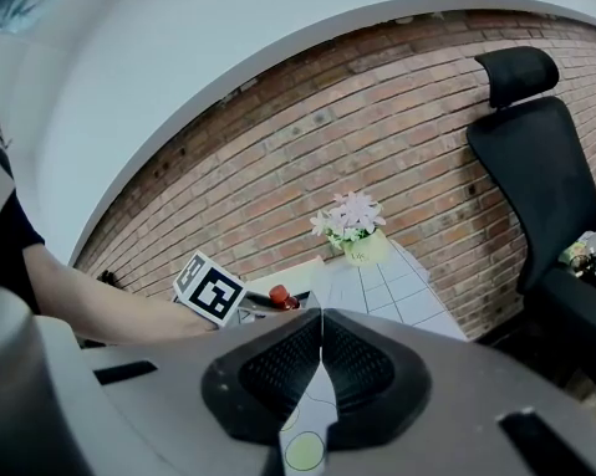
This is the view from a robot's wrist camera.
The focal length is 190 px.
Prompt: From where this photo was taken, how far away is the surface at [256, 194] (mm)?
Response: 650 mm

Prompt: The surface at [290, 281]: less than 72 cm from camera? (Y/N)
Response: Y

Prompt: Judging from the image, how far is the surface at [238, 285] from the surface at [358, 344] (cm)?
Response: 20.5 cm

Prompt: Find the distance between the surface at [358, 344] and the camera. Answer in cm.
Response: 7.5 cm

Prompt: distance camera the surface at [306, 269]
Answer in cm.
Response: 46.7 cm

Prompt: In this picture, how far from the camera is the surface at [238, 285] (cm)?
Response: 25.0 cm

